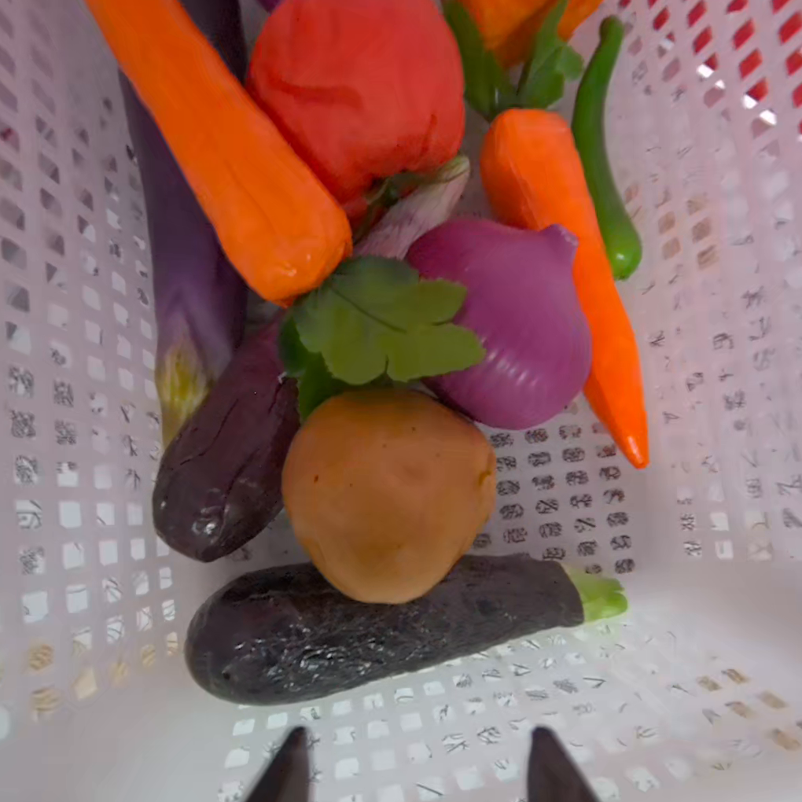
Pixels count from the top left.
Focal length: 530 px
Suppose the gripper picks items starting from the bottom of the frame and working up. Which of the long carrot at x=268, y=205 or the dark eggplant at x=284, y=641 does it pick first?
the dark eggplant
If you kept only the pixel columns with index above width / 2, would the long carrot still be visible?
no
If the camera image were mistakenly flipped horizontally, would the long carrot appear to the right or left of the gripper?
right
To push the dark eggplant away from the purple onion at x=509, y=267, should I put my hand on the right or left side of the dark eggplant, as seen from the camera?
right
